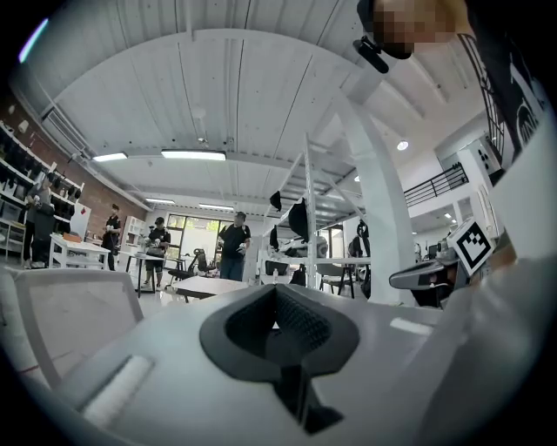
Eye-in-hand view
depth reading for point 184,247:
4.51 m
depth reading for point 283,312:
0.09 m
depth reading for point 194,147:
2.22 m
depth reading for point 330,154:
1.04 m
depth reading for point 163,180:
3.27 m
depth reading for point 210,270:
4.69 m
